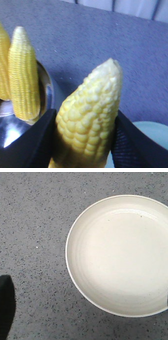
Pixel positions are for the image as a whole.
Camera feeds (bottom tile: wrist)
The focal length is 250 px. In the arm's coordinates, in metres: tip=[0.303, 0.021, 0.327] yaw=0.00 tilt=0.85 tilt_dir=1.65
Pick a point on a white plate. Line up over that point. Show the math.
White plate: pixel (131, 254)
Going straight down, the gripper lands at: (102, 329)
Gap right in the image ≈ 0.046 m
Gap up in the image ≈ 0.106 m
Image right, in the arm's axes = (cos(yaw), sin(yaw)) = (cos(0.00), sin(0.00)) = (1.000, 0.000)
Image up, in the arm's axes = (-sin(yaw), cos(yaw)) = (0.000, 1.000)
Move = gap right · image right + gap up · image up = 0.046 · (1.000, 0.000) + 0.106 · (0.000, 1.000) = (0.046, 0.106) m
Target = tip + move = (0.303, 0.021) + (0.046, 0.106) = (0.349, 0.127) m
Distance to move = √(0.046² + 0.106²) = 0.116 m
Lined up before the move (within 0.02 m)? 0.116 ≥ 0.02, so no
